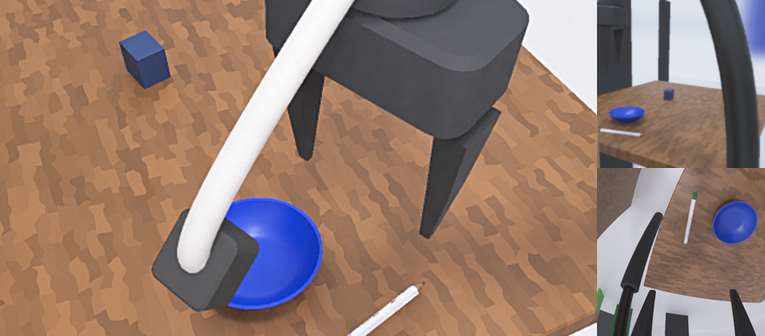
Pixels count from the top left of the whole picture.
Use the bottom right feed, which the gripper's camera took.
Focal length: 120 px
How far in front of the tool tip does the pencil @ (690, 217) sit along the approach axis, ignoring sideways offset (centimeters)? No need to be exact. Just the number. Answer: 19
